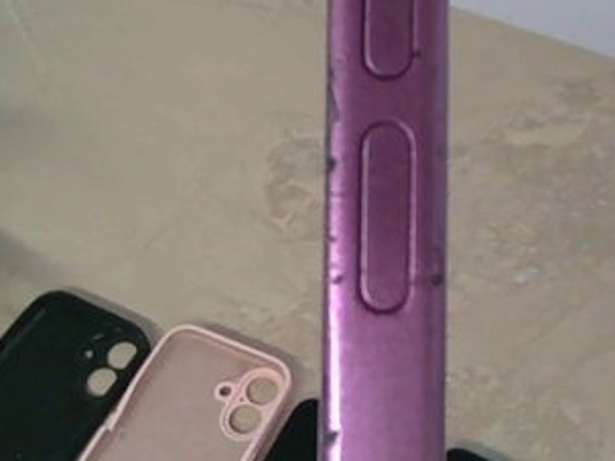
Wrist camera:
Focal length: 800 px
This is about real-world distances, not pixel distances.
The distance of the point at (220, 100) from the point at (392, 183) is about 49.2 cm.
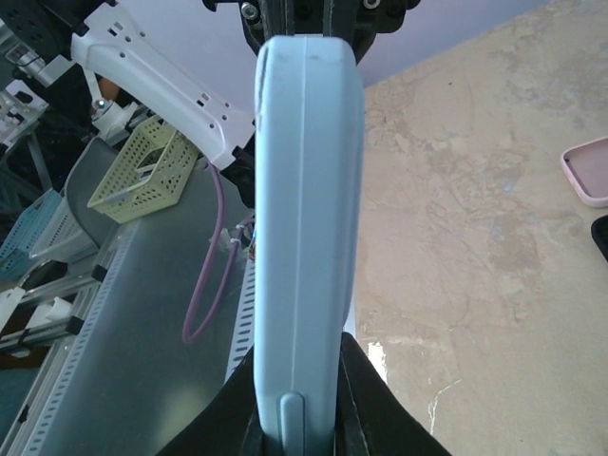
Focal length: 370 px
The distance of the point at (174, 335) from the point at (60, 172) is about 349.6 cm.
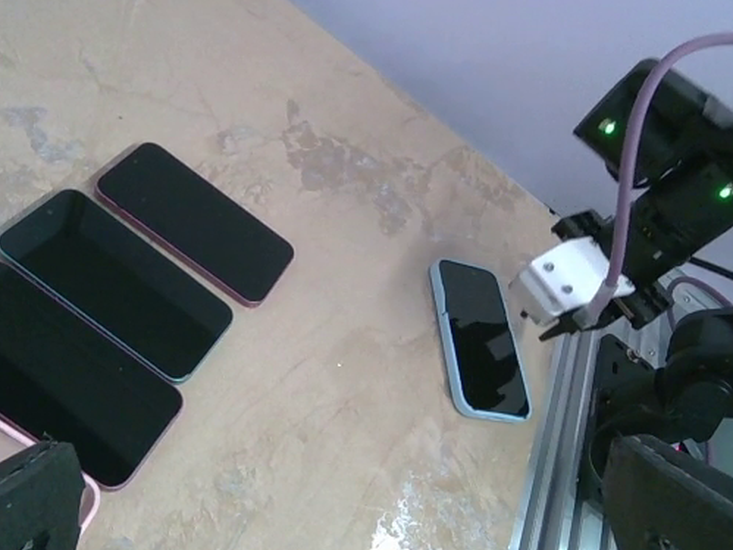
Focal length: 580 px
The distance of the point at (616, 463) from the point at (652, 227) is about 36.9 cm.
